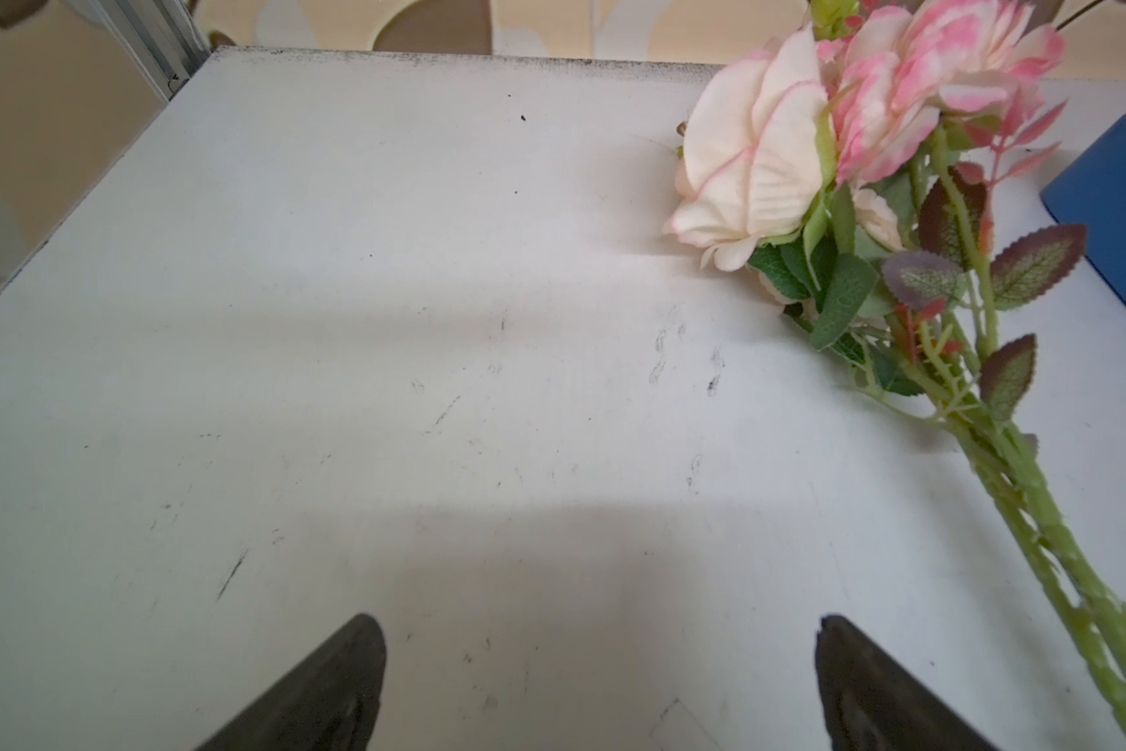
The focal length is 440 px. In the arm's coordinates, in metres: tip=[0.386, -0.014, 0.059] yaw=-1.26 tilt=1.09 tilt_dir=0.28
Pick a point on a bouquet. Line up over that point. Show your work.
Bouquet: pixel (832, 191)
Going straight down, the gripper lands at: (591, 665)
Gap right in the image ≈ 0.087 m
Gap up in the image ≈ 0.141 m
Image right, in the arm's axes = (cos(yaw), sin(yaw)) = (cos(-1.26), sin(-1.26)) = (0.306, -0.952)
Image up, in the arm's axes = (-sin(yaw), cos(yaw)) = (0.952, 0.306)
Move = gap right × image right + gap up × image up = 0.087 × (0.306, -0.952) + 0.141 × (0.952, 0.306) = (0.161, -0.040) m
Target = tip + move = (0.386, -0.014) + (0.161, -0.040) = (0.547, -0.054) m
Length of the move = √(0.161² + (-0.040)²) = 0.166 m
Lined up to begin with (within 0.02 m)? 0.166 ≥ 0.02, so no
